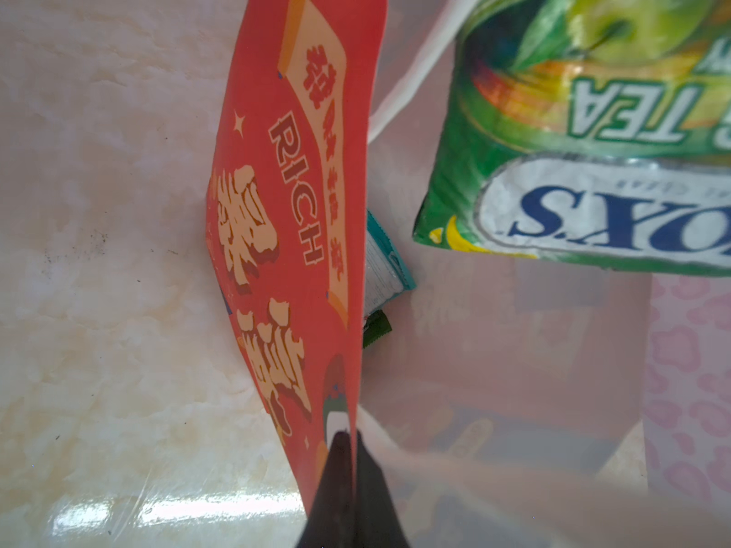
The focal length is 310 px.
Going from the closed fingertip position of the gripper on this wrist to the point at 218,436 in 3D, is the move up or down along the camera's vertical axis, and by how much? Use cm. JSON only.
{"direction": "down", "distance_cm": 8.7}

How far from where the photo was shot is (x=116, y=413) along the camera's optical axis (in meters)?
0.238

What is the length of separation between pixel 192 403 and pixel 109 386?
0.064m

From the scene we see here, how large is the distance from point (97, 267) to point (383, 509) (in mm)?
296

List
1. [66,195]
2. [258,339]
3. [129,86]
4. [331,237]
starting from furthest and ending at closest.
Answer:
[129,86] → [66,195] → [258,339] → [331,237]

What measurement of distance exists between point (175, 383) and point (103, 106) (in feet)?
0.795

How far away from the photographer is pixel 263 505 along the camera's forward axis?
0.925 feet

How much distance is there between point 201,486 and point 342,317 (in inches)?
10.93

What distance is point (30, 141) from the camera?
0.236 meters

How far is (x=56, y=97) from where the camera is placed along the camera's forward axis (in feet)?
0.815

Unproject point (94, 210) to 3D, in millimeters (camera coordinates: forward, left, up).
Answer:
(250, 231, 51)

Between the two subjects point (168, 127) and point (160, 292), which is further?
point (168, 127)

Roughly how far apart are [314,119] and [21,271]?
0.951ft

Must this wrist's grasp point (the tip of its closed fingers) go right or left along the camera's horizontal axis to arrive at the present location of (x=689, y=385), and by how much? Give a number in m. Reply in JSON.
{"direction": "right", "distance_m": 0.647}

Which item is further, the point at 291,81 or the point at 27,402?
the point at 27,402

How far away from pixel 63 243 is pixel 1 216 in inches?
1.65

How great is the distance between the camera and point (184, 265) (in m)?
0.278

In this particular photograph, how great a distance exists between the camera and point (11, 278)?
0.716ft

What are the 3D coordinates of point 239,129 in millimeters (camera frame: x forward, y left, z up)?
(119, 50, 53)

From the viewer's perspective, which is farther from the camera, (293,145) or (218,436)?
(218,436)

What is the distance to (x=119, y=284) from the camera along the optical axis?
0.824 feet

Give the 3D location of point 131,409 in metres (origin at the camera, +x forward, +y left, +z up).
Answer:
(0.244, 0.193, -0.104)

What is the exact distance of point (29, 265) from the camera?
22.5cm

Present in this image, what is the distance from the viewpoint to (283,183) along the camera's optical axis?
0.098 meters

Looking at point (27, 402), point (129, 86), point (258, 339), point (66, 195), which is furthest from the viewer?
point (129, 86)

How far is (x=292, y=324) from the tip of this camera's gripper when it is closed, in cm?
4.2

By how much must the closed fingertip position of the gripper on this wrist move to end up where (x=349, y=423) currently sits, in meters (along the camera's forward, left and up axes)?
(-0.012, -0.001, 0.013)
